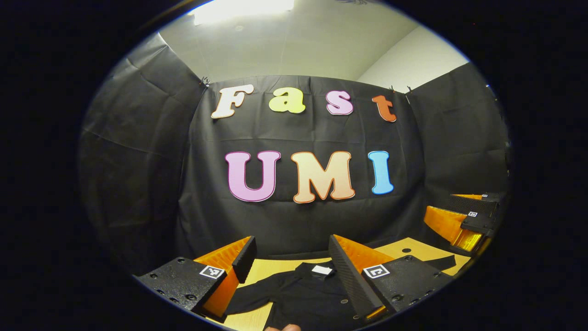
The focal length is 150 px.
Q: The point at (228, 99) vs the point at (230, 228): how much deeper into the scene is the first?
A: 17 centimeters
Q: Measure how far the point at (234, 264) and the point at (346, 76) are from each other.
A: 360 centimeters
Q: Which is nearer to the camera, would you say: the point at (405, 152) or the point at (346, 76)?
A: the point at (405, 152)
